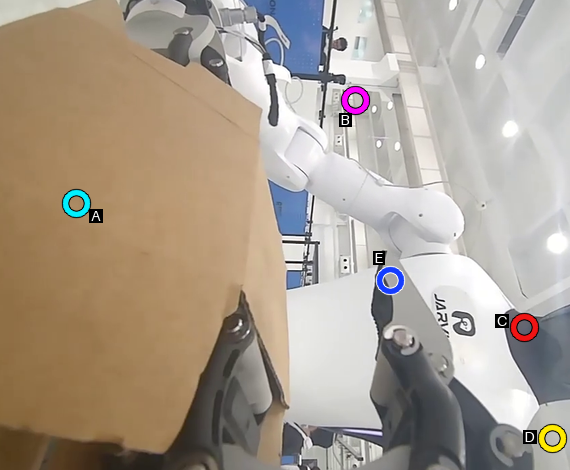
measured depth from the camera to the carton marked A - 0.3 ft
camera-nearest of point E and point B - Point E
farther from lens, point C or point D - Point D
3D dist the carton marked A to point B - 26.5 ft
